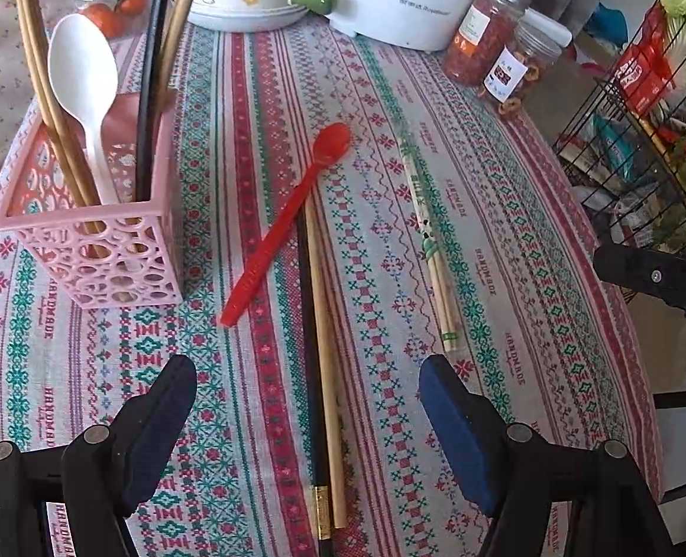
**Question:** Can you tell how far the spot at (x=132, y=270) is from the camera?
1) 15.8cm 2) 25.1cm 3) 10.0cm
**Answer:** 1

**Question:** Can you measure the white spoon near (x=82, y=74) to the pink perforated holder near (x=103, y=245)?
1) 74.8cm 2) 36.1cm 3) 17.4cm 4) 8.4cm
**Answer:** 4

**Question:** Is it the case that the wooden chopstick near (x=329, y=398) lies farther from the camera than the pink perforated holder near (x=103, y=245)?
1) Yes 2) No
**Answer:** 1

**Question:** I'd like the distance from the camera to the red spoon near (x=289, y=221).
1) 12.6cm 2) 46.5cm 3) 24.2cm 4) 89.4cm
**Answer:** 3

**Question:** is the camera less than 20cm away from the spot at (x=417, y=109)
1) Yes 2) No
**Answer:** 2

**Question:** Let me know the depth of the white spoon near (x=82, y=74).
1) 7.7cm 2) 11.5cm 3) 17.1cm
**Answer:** 2

